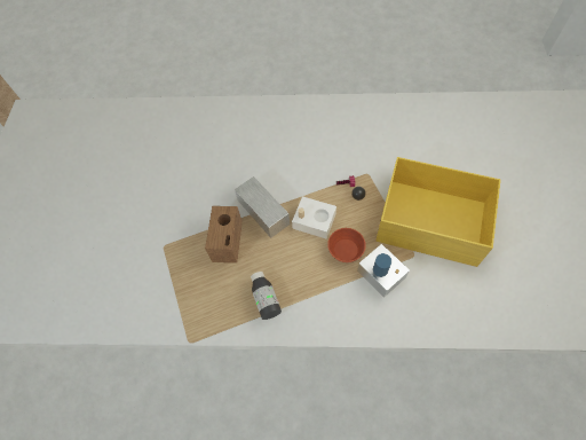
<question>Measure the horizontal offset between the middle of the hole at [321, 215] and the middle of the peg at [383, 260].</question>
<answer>0.193 metres.</answer>
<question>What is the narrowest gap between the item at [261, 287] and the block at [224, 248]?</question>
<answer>0.059 metres.</answer>
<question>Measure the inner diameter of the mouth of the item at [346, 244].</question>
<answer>0.083 metres.</answer>
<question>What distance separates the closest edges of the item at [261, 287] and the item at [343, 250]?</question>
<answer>0.153 metres.</answer>
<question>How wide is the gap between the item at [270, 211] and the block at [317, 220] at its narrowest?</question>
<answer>0.011 metres.</answer>
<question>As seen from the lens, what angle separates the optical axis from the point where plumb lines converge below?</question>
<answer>29°.</answer>
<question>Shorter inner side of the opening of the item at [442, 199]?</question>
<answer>0.173 metres.</answer>
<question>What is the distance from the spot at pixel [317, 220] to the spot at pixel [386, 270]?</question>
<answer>0.220 metres.</answer>
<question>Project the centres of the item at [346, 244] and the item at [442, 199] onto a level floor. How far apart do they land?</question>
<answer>0.226 metres.</answer>
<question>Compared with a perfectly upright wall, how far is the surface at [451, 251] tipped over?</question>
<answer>0°.</answer>
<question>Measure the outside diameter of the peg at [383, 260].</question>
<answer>0.035 metres.</answer>
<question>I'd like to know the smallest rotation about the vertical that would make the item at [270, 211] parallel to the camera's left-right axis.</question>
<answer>51°.</answer>
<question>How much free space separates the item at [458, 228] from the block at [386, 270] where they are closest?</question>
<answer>0.026 metres.</answer>
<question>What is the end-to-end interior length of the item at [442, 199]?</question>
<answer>0.231 metres.</answer>
